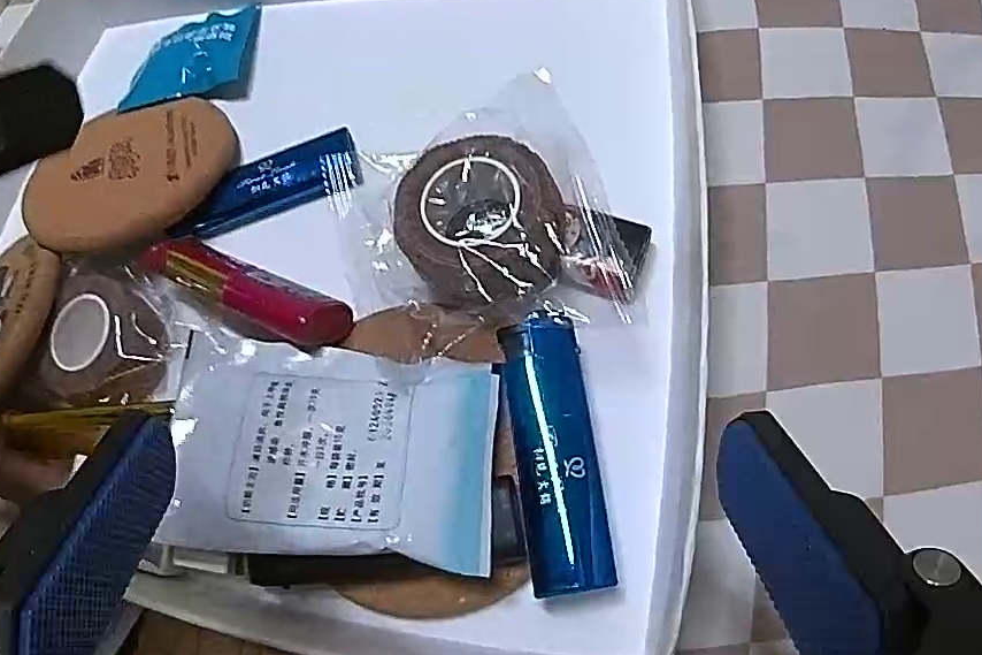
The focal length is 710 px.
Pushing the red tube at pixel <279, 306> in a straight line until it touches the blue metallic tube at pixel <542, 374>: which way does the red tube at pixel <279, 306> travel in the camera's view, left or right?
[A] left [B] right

B

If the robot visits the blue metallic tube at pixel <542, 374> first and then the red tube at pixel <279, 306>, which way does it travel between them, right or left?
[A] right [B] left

B

